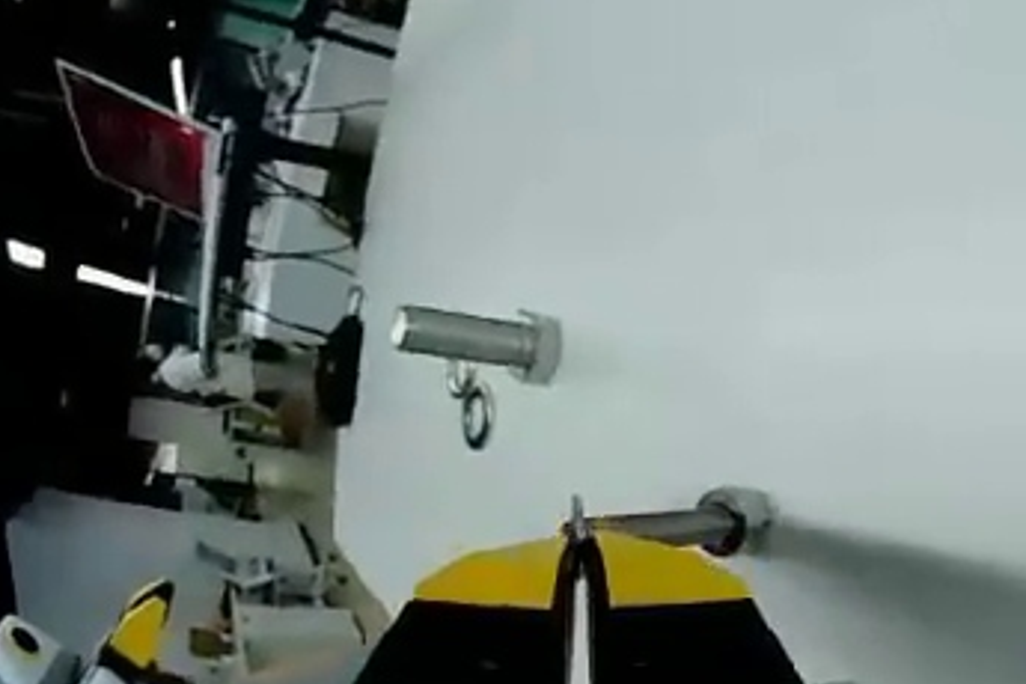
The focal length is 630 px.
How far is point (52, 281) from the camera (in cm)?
371.0
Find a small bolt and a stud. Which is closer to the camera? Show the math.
Small bolt: at (682, 524), depth ≈ 14.8 cm
Stud: at (474, 340), depth ≈ 25.7 cm
Depths: 14.8 < 25.7
Answer: small bolt
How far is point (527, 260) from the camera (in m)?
0.314
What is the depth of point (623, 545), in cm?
10.2
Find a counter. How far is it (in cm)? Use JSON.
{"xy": [985, 87], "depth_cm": 12.2}
